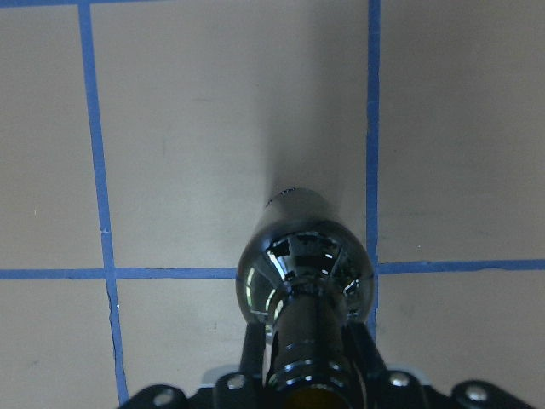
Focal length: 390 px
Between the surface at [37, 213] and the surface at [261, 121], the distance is 8.8 inches.
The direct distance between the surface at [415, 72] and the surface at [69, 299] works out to 14.8 inches.
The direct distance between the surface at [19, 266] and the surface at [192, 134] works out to 8.2 inches.
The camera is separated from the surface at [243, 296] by 7.8 inches.
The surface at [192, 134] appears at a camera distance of 13.6 inches.
